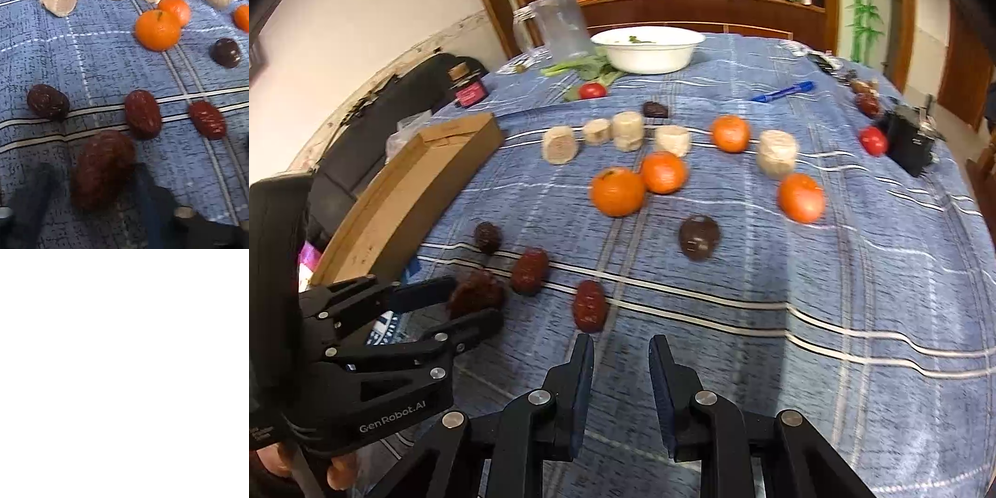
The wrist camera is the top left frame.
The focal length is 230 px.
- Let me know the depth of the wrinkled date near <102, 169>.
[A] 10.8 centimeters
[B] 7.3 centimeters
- [A] 10.8 centimeters
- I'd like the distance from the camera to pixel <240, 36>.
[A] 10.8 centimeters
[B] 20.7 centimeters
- [B] 20.7 centimeters
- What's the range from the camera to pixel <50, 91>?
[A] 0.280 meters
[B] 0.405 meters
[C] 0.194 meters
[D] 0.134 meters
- [D] 0.134 meters
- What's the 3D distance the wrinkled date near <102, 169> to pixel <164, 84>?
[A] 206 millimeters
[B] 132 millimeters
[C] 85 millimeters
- [C] 85 millimeters
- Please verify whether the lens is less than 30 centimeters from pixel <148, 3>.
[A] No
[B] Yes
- [B] Yes
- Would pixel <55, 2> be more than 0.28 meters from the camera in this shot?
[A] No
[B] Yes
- [A] No
